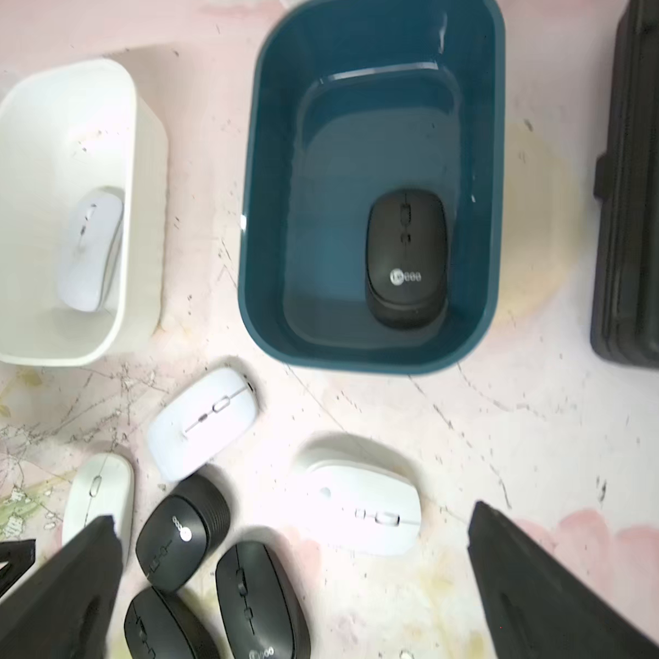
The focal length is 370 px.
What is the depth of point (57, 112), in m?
0.367
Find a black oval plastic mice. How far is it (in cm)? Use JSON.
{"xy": [167, 632], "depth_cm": 30.0}
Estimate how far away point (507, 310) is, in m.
0.270
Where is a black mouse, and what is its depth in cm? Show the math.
Position in the image: (408, 221)
Edges: (407, 189), (407, 328)
Size in pixels = 328 - 189 = 139 px
Physical size ~ 9.7 cm
Distance from the camera = focal length * physical size / size in pixels = 370 * 9.7 / 139 = 25.8 cm
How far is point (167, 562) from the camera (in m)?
0.302
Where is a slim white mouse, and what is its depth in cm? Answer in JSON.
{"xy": [90, 241], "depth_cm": 34.8}
